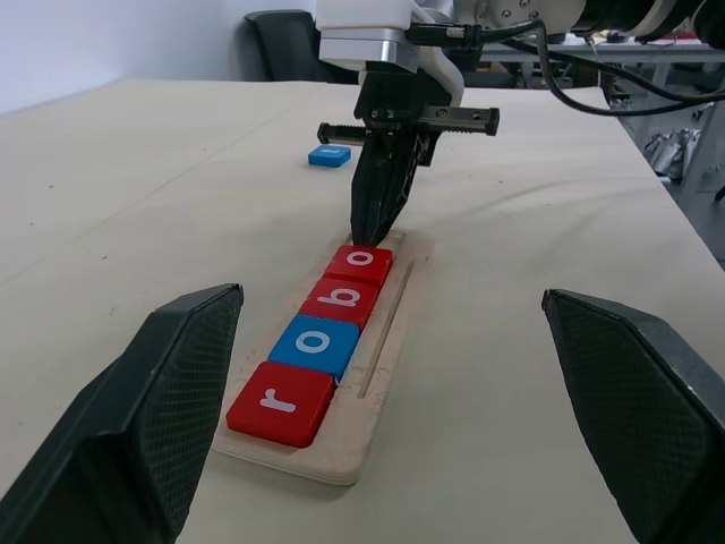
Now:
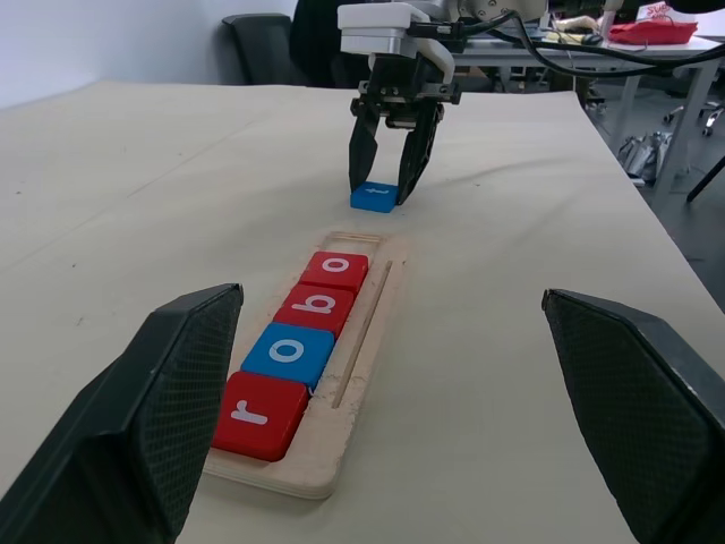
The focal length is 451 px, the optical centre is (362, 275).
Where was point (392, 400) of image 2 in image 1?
[416, 393]
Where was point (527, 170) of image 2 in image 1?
[550, 167]
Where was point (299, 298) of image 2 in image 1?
[324, 291]
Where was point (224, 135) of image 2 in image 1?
[248, 131]
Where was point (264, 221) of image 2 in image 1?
[288, 216]
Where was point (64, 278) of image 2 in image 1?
[95, 269]
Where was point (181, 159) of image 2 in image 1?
[206, 154]
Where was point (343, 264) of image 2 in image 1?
[368, 258]
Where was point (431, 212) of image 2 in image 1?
[453, 208]
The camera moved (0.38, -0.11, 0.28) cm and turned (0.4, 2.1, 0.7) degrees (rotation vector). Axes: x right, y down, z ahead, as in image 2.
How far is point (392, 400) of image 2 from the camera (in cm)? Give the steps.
Same point in image 1: (416, 393)
Lens distortion: small
With the camera's turn undone = (416, 393) rotated by (-0.4, -2.1, -0.7) degrees = (401, 395)
Parallax in x = 401 - 392 = 9 px, too small to triangulate
Depth by eye: about 18.9 cm
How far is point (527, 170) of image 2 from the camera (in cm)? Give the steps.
Same point in image 1: (550, 167)
Lens distortion: small
With the camera's turn undone = (550, 167) rotated by (-0.4, -2.1, -0.7) degrees = (529, 170)
Parallax in x = 529 - 527 = 2 px, too small to triangulate
Depth by eye: about 41.5 cm
